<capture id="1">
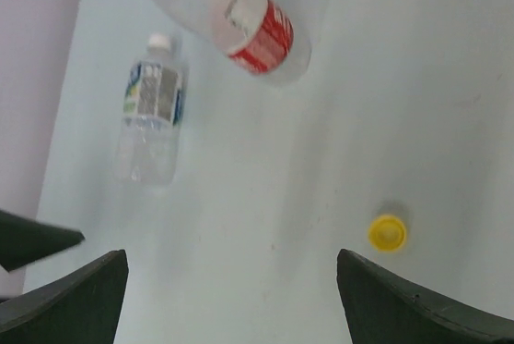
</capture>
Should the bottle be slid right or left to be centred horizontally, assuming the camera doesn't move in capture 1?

Right

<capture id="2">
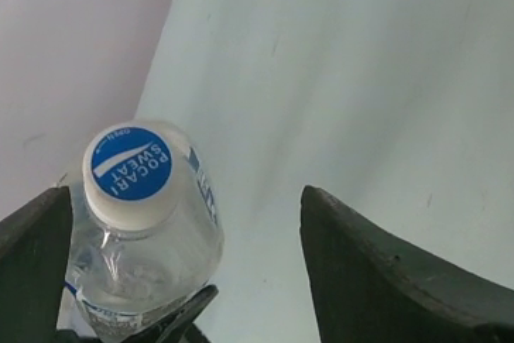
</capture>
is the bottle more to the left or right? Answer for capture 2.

Left

